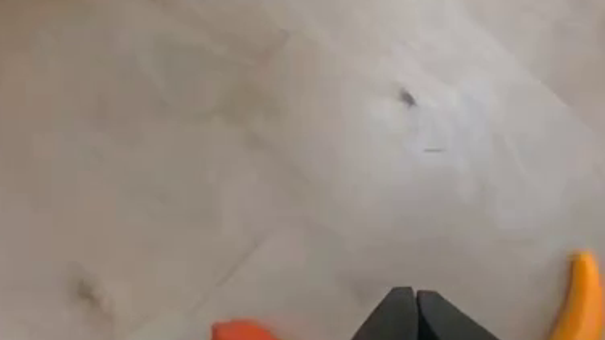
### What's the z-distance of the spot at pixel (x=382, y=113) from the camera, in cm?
17.7 centimetres.

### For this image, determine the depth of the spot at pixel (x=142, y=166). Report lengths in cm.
19.4 centimetres.

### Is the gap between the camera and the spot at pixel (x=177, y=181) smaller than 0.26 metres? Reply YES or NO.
YES.

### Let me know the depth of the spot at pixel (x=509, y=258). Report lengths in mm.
161 millimetres.

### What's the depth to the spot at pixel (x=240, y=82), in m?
0.190 metres.

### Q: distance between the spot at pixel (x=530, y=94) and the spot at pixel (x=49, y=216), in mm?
173 millimetres.

